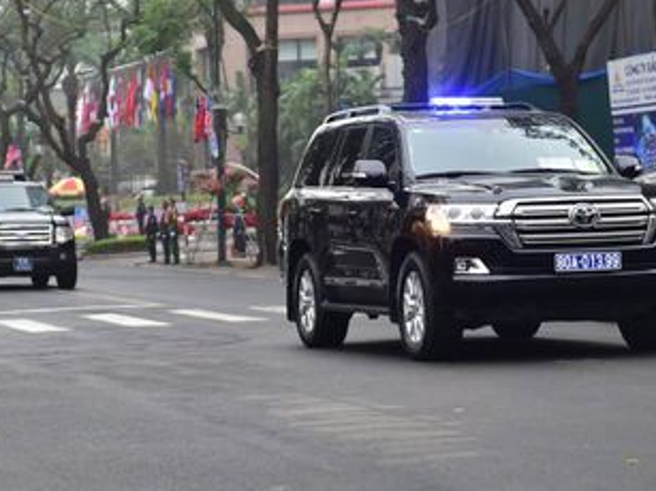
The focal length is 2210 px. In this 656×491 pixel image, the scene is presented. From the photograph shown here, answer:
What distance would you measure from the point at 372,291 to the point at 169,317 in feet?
28.5

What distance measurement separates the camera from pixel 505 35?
54.5m

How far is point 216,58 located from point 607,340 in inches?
1831

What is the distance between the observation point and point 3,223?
37011 millimetres

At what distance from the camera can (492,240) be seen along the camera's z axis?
16.0m

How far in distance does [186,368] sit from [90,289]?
2029 cm

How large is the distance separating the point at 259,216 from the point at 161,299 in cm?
1922

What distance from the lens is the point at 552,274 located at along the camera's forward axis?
16.1 metres

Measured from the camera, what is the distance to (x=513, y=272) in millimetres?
16033

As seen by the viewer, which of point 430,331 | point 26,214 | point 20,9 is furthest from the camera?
point 20,9

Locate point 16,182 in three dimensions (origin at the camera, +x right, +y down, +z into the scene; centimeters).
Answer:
(-542, -110, 3875)

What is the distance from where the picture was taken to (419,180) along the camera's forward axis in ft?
55.7

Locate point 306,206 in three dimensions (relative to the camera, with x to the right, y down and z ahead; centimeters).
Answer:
(-18, -34, 1915)

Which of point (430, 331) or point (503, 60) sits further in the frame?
point (503, 60)

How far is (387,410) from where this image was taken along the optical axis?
12852 millimetres

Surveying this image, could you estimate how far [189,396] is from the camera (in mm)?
14527

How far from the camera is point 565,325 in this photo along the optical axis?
21.5 meters

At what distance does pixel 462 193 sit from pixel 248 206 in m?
49.9

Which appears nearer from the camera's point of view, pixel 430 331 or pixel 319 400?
pixel 319 400

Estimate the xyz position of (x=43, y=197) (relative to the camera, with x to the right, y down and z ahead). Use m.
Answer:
(-4.92, -0.84, 38.61)

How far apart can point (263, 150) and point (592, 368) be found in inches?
1330

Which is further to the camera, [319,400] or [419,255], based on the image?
[419,255]

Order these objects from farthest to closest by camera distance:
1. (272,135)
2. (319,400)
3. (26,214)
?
(272,135) → (26,214) → (319,400)
